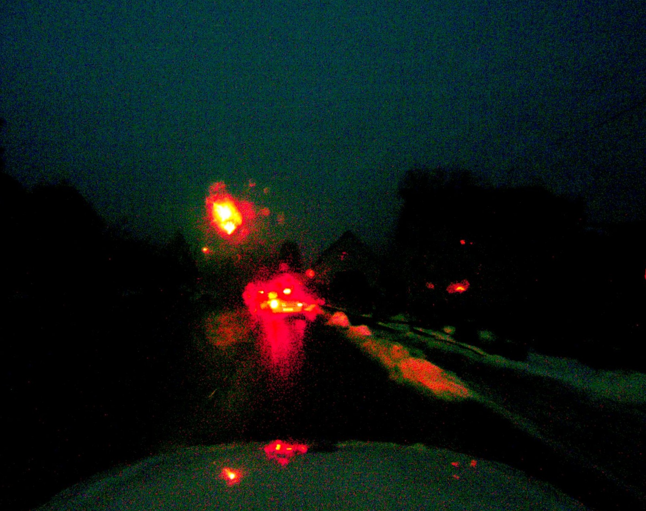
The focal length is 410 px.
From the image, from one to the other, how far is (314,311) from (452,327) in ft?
42.1

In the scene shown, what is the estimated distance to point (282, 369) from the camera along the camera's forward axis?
7641 mm

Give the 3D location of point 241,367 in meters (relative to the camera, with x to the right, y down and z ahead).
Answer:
(-1.57, 2.12, 7.65)

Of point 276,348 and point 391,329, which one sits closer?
point 276,348

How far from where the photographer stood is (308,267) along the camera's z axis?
131 feet

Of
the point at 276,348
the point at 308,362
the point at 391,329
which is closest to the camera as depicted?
the point at 308,362

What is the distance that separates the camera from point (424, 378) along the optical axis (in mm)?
5960

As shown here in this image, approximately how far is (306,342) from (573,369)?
20.4 feet

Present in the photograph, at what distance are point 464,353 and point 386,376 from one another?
278 centimetres

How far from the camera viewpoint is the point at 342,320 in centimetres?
1691

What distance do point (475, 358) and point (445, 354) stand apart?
0.72 metres

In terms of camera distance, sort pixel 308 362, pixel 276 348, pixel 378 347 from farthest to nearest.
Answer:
pixel 276 348 > pixel 378 347 > pixel 308 362

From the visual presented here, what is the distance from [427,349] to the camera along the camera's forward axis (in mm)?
9999

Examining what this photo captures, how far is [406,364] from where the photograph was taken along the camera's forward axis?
6789 millimetres

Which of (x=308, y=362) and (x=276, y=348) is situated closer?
(x=308, y=362)

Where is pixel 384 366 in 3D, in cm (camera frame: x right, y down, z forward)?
(118, 212, 780)

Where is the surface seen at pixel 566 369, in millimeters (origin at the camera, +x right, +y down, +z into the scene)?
(4560, 2114, 7800)

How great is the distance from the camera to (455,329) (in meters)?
10.9

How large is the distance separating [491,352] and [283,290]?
12916 mm

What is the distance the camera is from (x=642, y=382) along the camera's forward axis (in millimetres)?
5601

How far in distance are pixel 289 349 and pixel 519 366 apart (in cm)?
496

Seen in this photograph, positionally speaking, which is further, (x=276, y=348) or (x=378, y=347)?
(x=276, y=348)

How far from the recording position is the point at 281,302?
65.4 feet
